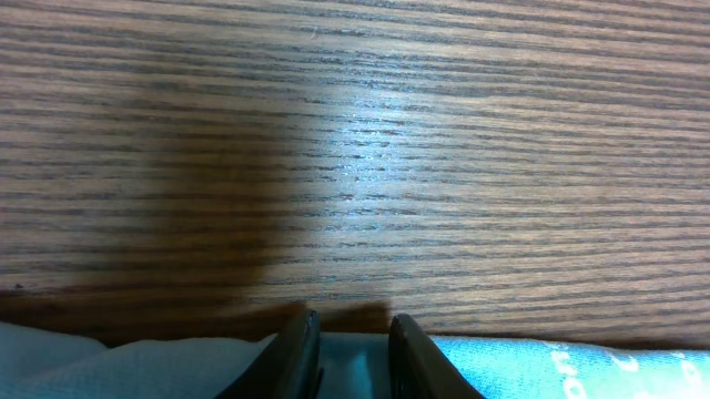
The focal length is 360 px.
From the fingertips, the distance to the cloth at (56,365) comes to three inches.
